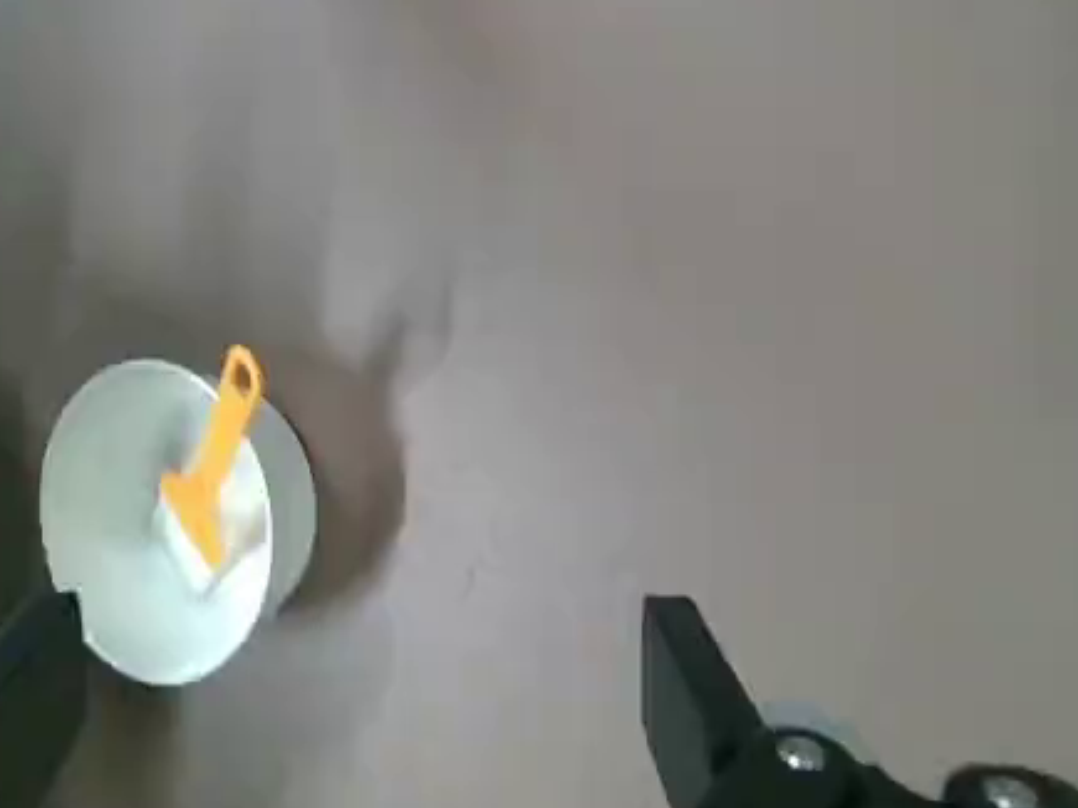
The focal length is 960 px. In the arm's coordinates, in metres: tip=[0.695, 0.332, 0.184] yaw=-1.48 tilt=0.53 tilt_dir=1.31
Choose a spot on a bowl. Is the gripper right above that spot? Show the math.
Bowl: at (157, 541)
Spot straight below the gripper: (664, 463)
Offset right in the image: about -0.216 m
Offset up in the image: about -0.045 m
Image right, in the arm's axes = (cos(yaw), sin(yaw)) = (cos(-1.48), sin(-1.48)) = (0.091, -0.996)
Image up, in the arm's axes = (-sin(yaw), cos(yaw)) = (0.996, 0.091)
Move = offset right * image right + offset up * image up = -0.216 * (0.091, -0.996) + (-0.045) * (0.996, 0.091) = (-0.064, 0.211) m
Goal = tip + move = (0.695, 0.332) + (-0.064, 0.211) = (0.631, 0.543) m
Distance to move = sqrt((-0.064)^2 + 0.211^2) = 0.220 m
Lined up (within 0.02 m)? 0.220 >= 0.02, so no
